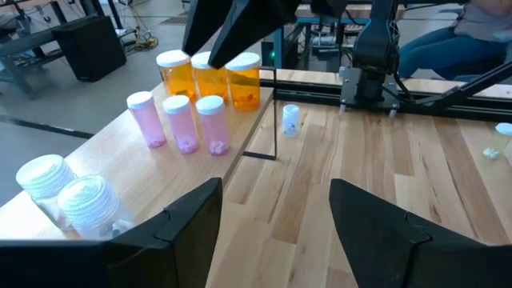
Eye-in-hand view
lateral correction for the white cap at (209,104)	left
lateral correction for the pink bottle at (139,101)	left
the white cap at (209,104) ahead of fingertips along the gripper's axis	15.5 cm
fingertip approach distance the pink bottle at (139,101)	17.3 cm
